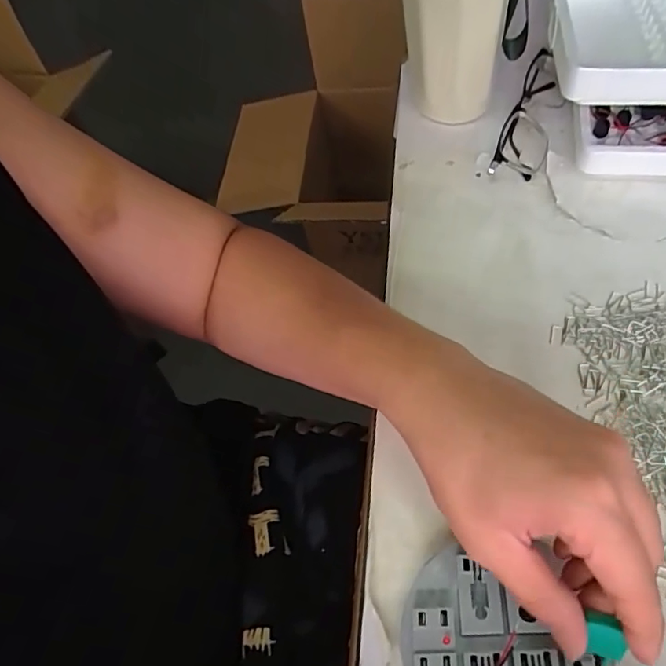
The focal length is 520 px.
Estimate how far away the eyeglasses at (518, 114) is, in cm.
43.9
